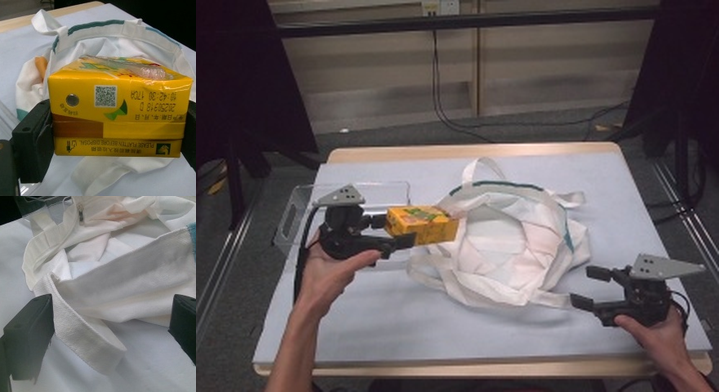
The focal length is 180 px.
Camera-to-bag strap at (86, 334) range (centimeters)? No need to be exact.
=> ~12 cm
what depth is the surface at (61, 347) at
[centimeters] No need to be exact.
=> ~18 cm
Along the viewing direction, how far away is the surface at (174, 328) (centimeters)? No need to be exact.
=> ~9 cm
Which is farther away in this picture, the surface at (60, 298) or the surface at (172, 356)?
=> the surface at (172, 356)
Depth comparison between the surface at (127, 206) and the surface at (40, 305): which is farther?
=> the surface at (127, 206)
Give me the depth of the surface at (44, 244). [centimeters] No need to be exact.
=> ~28 cm
